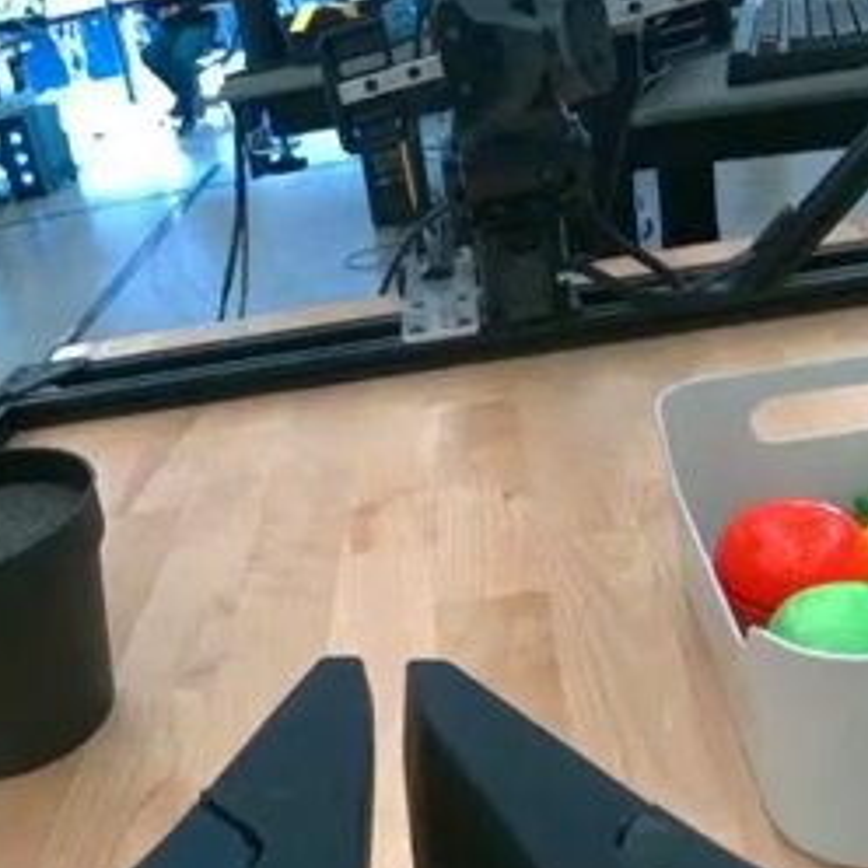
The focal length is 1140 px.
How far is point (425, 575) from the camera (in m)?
0.515
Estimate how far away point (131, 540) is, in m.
0.612
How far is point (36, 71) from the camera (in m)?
4.738
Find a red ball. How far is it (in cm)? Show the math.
Position in the image: (789, 547)
Edge pixels: (718, 579), (855, 526)
Apparent size = sqrt((855 - 718)^2 + (579 - 526)^2) = 147 px
Actual size: about 5.0 cm
Distance from the camera = focal length * actual size / apparent size = 1140 * 5.0 / 147 = 38.8 cm
